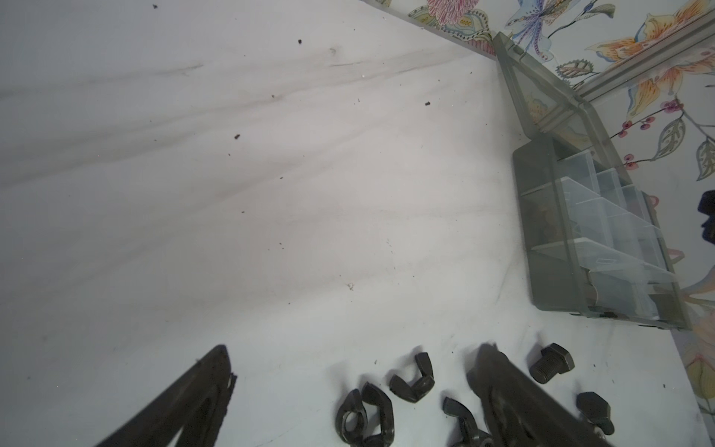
- the black screw at (550, 361) z-depth (m): 0.24
- lens-to-box at (549, 239) distance (m): 0.27
- point (382, 281) depth estimate (m): 0.20
- farther-by point (577, 322) vs point (436, 219) (m): 0.07
- camera-to-point (280, 332) distance (m): 0.15
- depth of point (430, 352) (m): 0.20
